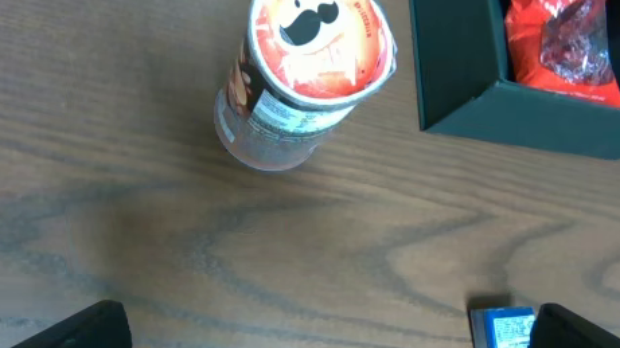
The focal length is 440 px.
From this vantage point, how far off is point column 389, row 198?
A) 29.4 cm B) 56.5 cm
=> A) 29.4 cm
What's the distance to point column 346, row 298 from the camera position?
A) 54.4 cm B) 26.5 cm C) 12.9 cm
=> B) 26.5 cm
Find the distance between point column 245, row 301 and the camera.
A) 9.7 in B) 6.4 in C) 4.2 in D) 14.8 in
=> A) 9.7 in
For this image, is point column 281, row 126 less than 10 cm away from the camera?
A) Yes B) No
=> B) No
